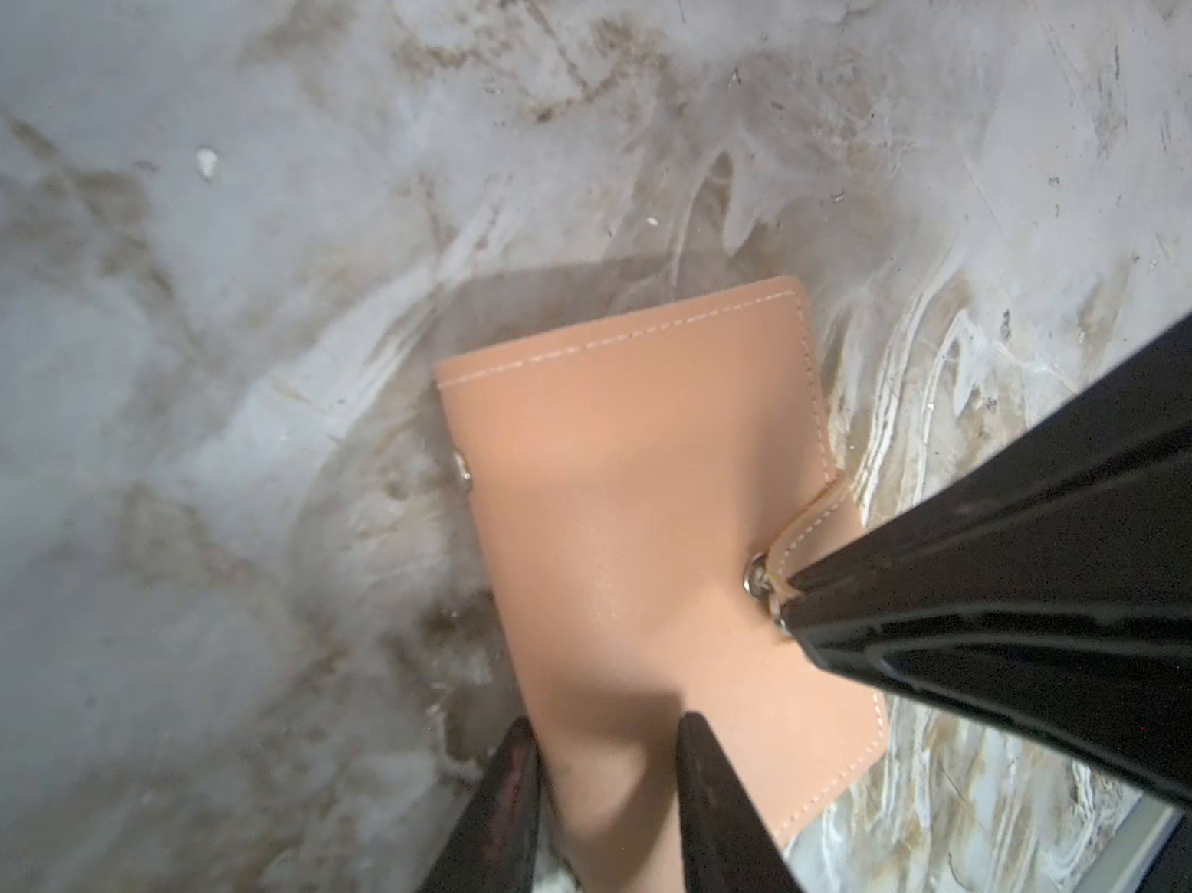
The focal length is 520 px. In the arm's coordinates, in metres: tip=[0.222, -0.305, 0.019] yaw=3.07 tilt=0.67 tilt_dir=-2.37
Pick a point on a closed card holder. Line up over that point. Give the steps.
Closed card holder: pixel (636, 468)
Spot straight below the gripper: (607, 744)
Error right in the image ≈ -0.002 m
Error up in the image ≈ 0.048 m
Image right, in the arm's axes = (cos(yaw), sin(yaw)) = (cos(3.07), sin(3.07)) = (-0.997, 0.072)
Image up, in the arm's axes = (-sin(yaw), cos(yaw)) = (-0.072, -0.997)
Move = error right × image right + error up × image up = -0.002 × (-0.997, 0.072) + 0.048 × (-0.072, -0.997) = (-0.001, -0.048) m
Goal = tip + move = (0.222, -0.305) + (-0.001, -0.048) = (0.221, -0.353) m
Distance to move = √((-0.001)² + (-0.048)²) = 0.048 m
Lined up already (within 0.02 m)? 0.048 ≥ 0.02, so no
